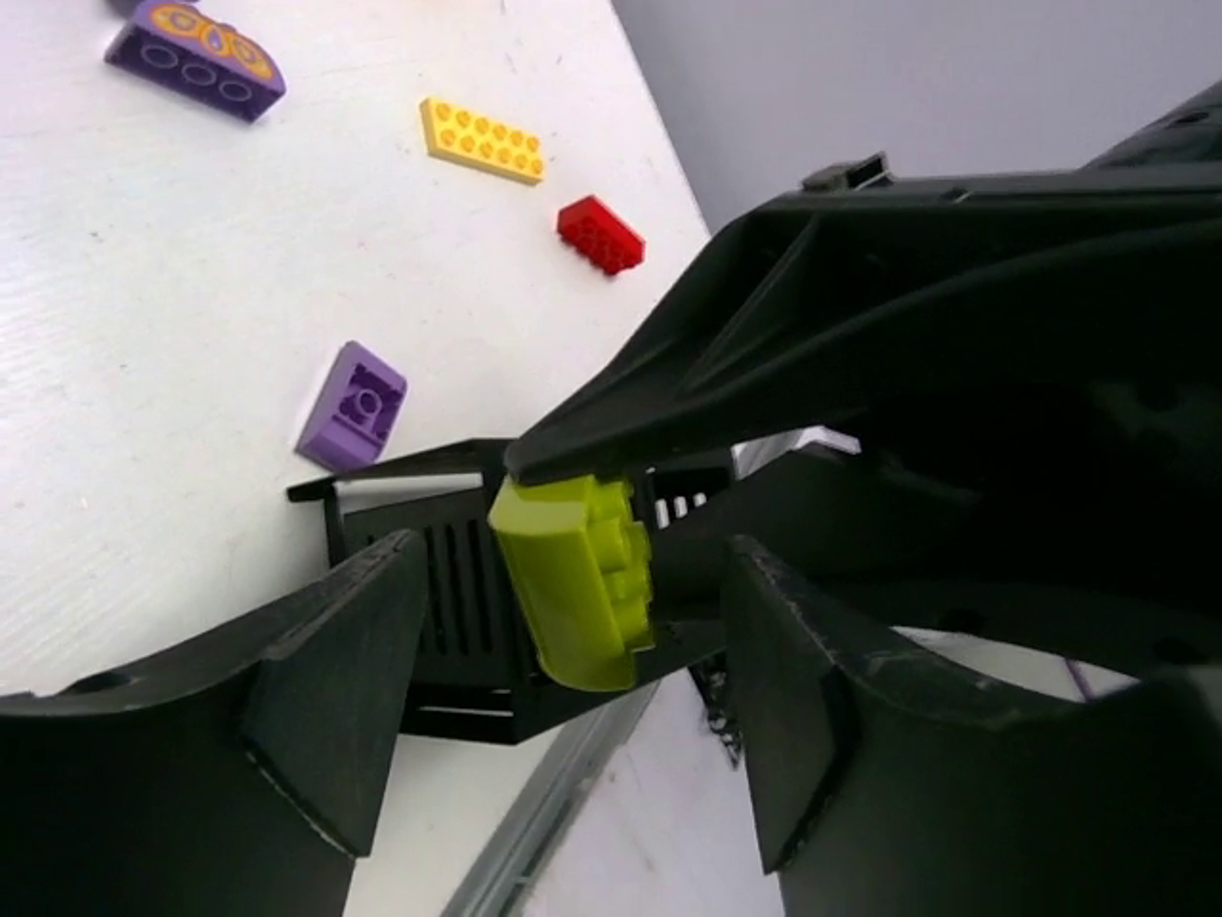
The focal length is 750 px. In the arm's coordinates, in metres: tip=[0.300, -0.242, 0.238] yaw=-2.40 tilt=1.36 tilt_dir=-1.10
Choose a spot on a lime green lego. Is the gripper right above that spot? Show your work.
Lime green lego: at (575, 549)
Where the gripper would land: (569, 550)
Gap right in the image ≈ -0.019 m
Gap up in the image ≈ -0.006 m
Image right, in the arm's axes = (cos(yaw), sin(yaw)) = (cos(-2.40), sin(-2.40)) = (-0.737, -0.675)
Image up, in the arm's axes = (-sin(yaw), cos(yaw)) = (0.675, -0.737)
Move = gap right × image right + gap up × image up = -0.019 × (-0.737, -0.675) + (-0.006) × (0.675, -0.737) = (0.010, 0.017) m
Target = tip + move = (0.300, -0.242) + (0.010, 0.017) = (0.310, -0.225) m
Length of the move = √(0.010² + 0.017²) = 0.01972 m
Lined up (within 0.02 m)? 0.01972 < 0.02, so yes
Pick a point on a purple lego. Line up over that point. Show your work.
Purple lego: at (363, 396)
Where the gripper would land: (569, 550)
Gap right in the image ≈ 0.077 m (measured parallel to the ground, though from here the point appears left of the landing spot)
Gap up in the image ≈ 0.121 m
Image right, in the arm's axes = (cos(yaw), sin(yaw)) = (cos(-2.40), sin(-2.40)) = (-0.737, -0.675)
Image up, in the arm's axes = (-sin(yaw), cos(yaw)) = (0.675, -0.737)
Move = gap right × image right + gap up × image up = 0.077 × (-0.737, -0.675) + 0.121 × (0.675, -0.737) = (0.025, -0.141) m
Target = tip + move = (0.300, -0.242) + (0.025, -0.141) = (0.325, -0.383) m
Length of the move = √(0.025² + (-0.141)²) = 0.143 m
Lined up before moving (within 0.02 m)? 0.143 ≥ 0.02, so no
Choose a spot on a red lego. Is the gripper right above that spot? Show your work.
Red lego: at (587, 224)
Where the gripper would land: (569, 550)
Gap right in the image ≈ 0.225 m
Gap up in the image ≈ 0.302 m
Image right, in the arm's axes = (cos(yaw), sin(yaw)) = (cos(-2.40), sin(-2.40)) = (-0.737, -0.675)
Image up, in the arm's axes = (-sin(yaw), cos(yaw)) = (0.675, -0.737)
Move = gap right × image right + gap up × image up = 0.225 × (-0.737, -0.675) + 0.302 × (0.675, -0.737) = (0.038, -0.374) m
Target = tip + move = (0.300, -0.242) + (0.038, -0.374) = (0.338, -0.616) m
Length of the move = √(0.038² + (-0.374)²) = 0.376 m
Lined up (within 0.02 m)? 0.376 ≥ 0.02, so no
